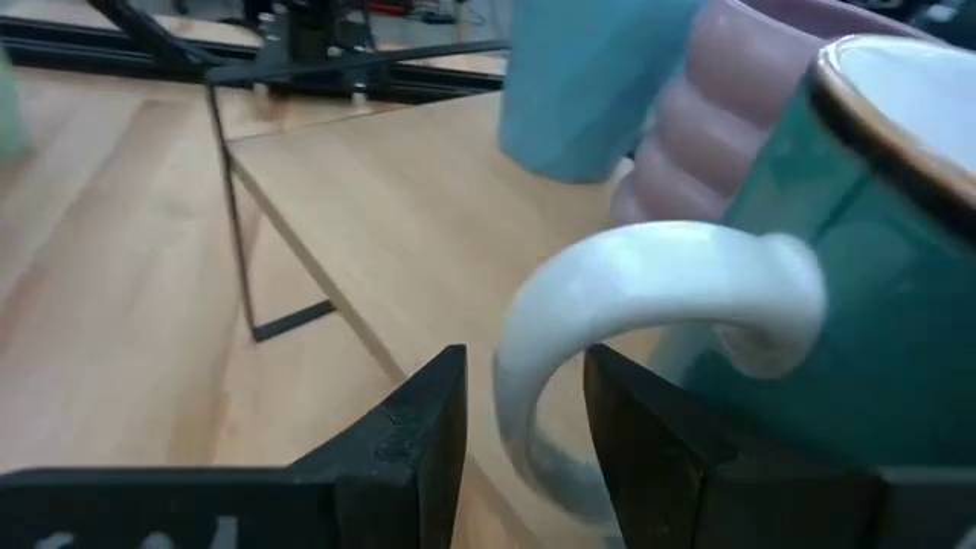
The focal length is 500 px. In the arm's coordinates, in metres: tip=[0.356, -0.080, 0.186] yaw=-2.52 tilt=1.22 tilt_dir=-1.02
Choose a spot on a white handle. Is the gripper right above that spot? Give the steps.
White handle: at (668, 272)
Spot straight below the gripper: (485, 474)
Offset right in the picture ≈ 0.006 m
Offset up in the picture ≈ -0.019 m (as if seen from straight overhead; perspective puts the point's pixel above the landing spot)
Picture right, in the arm's axes = (cos(yaw), sin(yaw)) = (cos(-2.52), sin(-2.52)) = (-0.813, -0.582)
Picture up, in the arm's axes = (-sin(yaw), cos(yaw)) = (0.582, -0.813)
Move = offset right × picture right + offset up × picture up = 0.006 × (-0.813, -0.582) + (-0.019) × (0.582, -0.813) = (-0.016, 0.012) m
Goal = tip + move = (0.356, -0.080) + (-0.016, 0.012) = (0.340, -0.068) m
Length of the move = √((-0.016)² + 0.012²) = 0.02000 m
Lined up (within 0.02 m)? 0.02000 ≥ 0.02, so no
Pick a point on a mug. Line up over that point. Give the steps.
Mug: at (815, 295)
Spot straight below the gripper: (485, 474)
Offset right in the picture ≈ 0.025 m
Offset up in the picture ≈ -0.022 m (as if seen from straight overhead; perspective puts the point's pixel above the landing spot)
Picture right, in the arm's axes = (cos(yaw), sin(yaw)) = (cos(-2.52), sin(-2.52)) = (-0.813, -0.582)
Picture up, in the arm's axes = (-sin(yaw), cos(yaw)) = (0.582, -0.813)
Move = offset right × picture right + offset up × picture up = 0.025 × (-0.813, -0.582) + (-0.022) × (0.582, -0.813) = (-0.033, 0.003) m
Goal = tip + move = (0.356, -0.080) + (-0.033, 0.003) = (0.323, -0.077) m
Length of the move = √((-0.033)² + 0.003²) = 0.033 m
Already lined up (within 0.02 m)? 0.033 ≥ 0.02, so no
